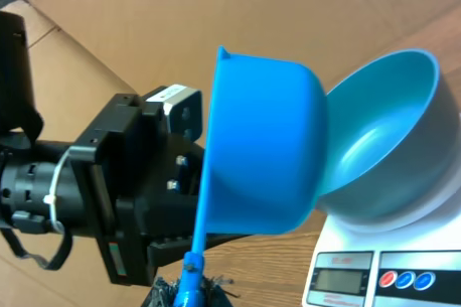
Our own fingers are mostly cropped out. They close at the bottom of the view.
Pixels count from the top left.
Sideways move to line up with the scale at (398, 281), please. [inches] Answer: Right: 6.3 inches.
What forward distance along the approach axis separates the fingertips from the scale at (398, 281) in inches? Answer: Approx. 5.1 inches.
